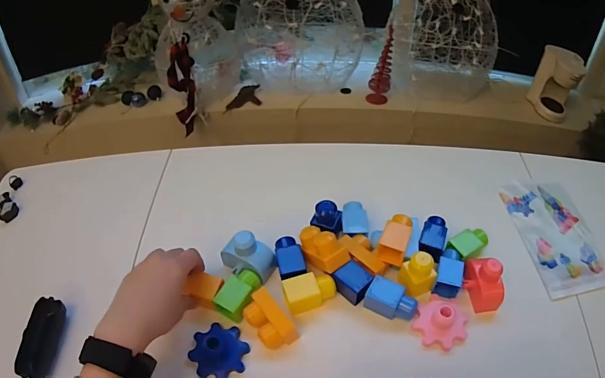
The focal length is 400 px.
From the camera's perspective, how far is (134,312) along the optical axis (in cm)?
32.6

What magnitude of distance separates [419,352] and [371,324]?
0.06 meters

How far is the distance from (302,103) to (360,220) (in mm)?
918

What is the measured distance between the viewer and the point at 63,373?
0.39 metres

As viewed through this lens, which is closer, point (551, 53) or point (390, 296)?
point (390, 296)

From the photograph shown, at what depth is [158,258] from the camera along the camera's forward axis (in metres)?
0.39

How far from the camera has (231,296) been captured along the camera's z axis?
42.7 cm

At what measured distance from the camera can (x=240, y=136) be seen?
1.35m

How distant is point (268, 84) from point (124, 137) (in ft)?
1.77

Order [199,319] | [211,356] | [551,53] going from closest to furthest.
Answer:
[211,356], [199,319], [551,53]

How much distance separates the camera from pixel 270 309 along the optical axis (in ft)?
1.38

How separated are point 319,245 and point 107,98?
130.6cm

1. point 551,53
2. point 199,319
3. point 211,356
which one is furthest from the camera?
point 551,53

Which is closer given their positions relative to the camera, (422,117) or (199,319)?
(199,319)

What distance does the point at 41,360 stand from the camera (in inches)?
15.26

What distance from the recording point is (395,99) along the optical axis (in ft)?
4.33

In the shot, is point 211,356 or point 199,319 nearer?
point 211,356

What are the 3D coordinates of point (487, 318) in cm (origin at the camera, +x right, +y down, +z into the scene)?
(21.8, 14.8, 42.2)

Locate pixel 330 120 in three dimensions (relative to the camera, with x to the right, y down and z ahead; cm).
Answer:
(9.1, -23.0, 134.2)

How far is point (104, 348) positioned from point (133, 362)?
0.03 meters

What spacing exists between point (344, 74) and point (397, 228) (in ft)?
3.30

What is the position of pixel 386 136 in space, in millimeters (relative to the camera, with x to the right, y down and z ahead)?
(278, -182, 1345)

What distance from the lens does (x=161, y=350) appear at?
0.41 metres
